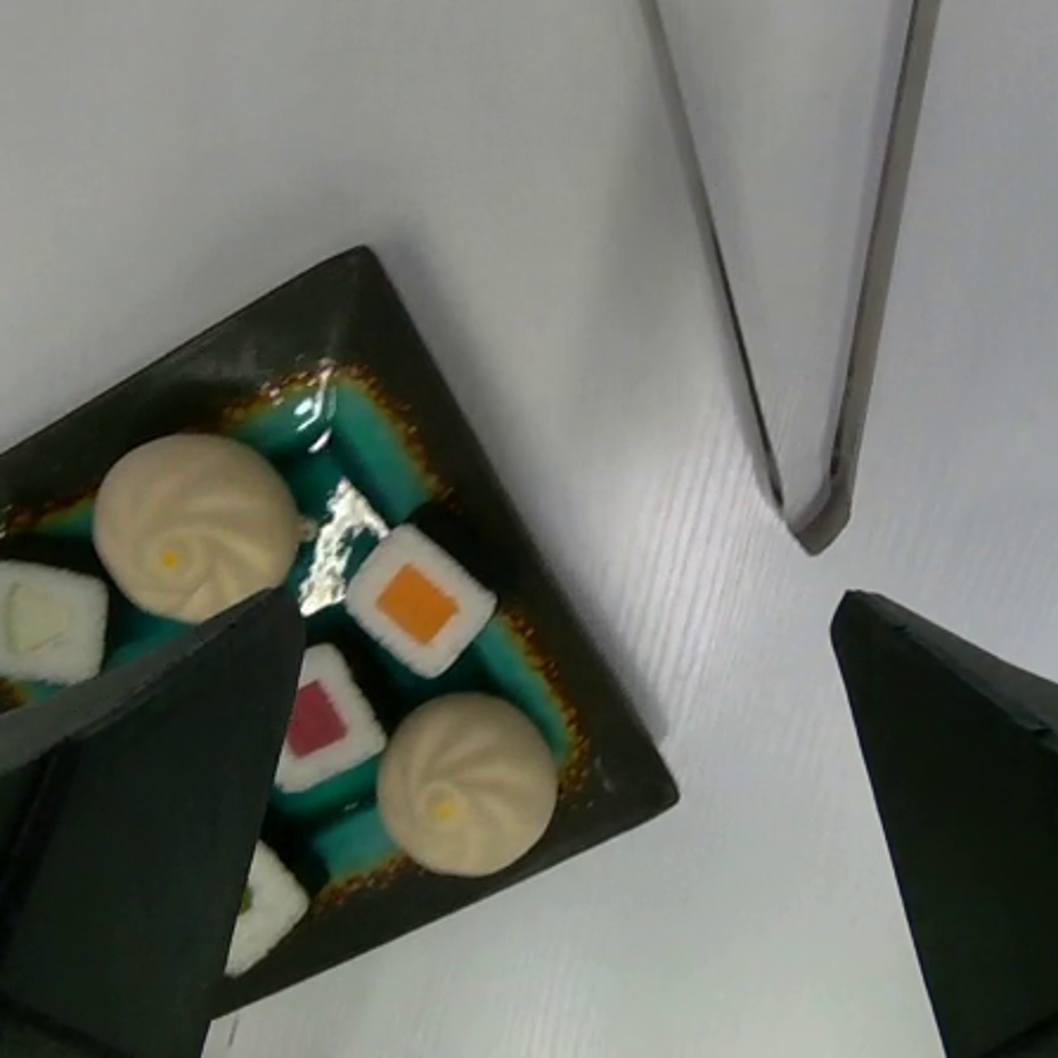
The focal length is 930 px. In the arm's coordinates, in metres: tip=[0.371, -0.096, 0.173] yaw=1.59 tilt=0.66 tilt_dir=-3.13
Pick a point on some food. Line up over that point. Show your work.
Food: at (469, 768)
Where the gripper would land: (577, 460)
Error right in the picture ≈ -0.032 m
Error up in the picture ≈ -0.089 m
Picture right, in the arm's axes = (cos(yaw), sin(yaw)) = (cos(1.59), sin(1.59)) = (-0.019, 1.000)
Picture up, in the arm's axes = (-sin(yaw), cos(yaw)) = (-1.000, -0.019)
Move = error right · picture right + error up · picture up = -0.032 · (-0.019, 1.000) + (-0.089) · (-1.000, -0.019) = (0.090, -0.030) m
Goal = tip + move = (0.371, -0.096) + (0.090, -0.030) = (0.461, -0.126) m
Distance to move = √(0.090² + (-0.030)²) = 0.095 m
Lined up before the move (within 0.02 m)? 0.095 ≥ 0.02, so no
